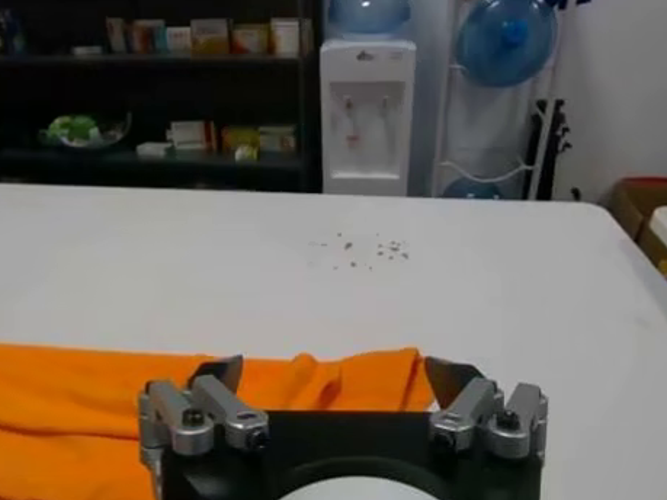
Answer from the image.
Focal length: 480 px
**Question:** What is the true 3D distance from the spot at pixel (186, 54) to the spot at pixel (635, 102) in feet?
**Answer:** 5.4 feet

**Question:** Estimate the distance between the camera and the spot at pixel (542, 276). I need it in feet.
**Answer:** 1.7 feet

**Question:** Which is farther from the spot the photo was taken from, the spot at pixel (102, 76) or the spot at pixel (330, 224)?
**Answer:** the spot at pixel (102, 76)

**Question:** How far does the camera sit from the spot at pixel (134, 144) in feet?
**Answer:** 6.6 feet

